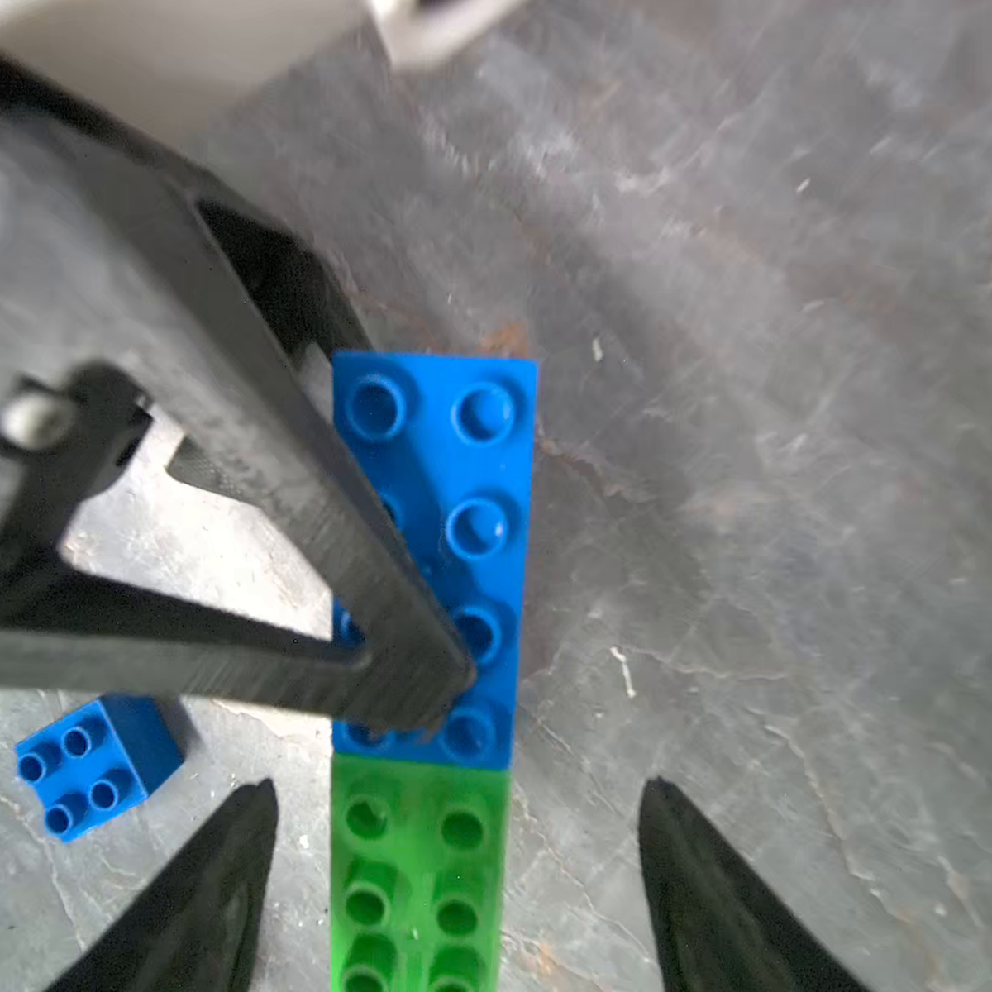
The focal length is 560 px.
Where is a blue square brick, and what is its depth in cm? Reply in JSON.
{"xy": [95, 762], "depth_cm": 16.5}
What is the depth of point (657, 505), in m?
0.17
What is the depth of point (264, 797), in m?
0.09
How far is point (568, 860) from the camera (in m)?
0.17
